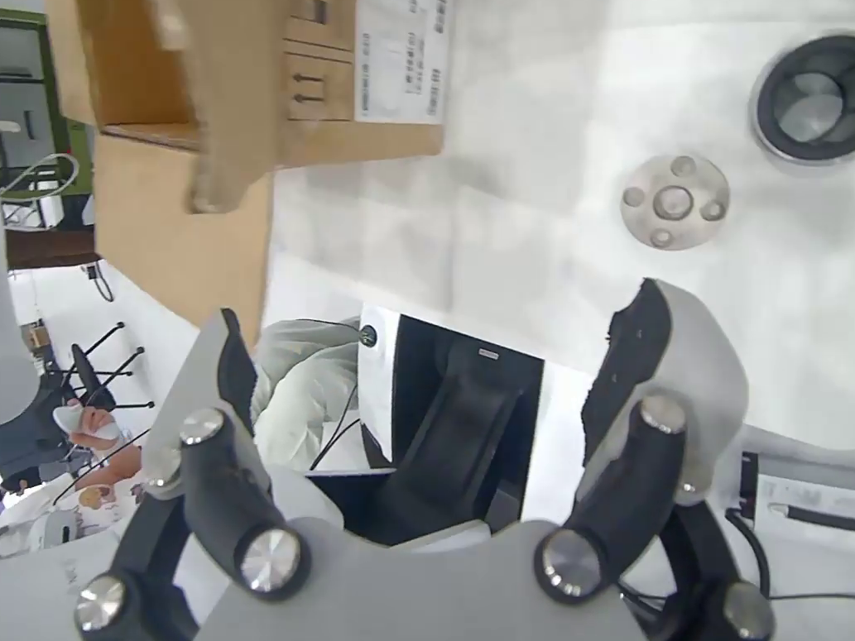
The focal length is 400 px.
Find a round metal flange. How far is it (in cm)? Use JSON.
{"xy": [673, 200], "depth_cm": 22.3}
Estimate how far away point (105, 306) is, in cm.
321.4
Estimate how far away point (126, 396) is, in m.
3.33
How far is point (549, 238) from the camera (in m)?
0.30
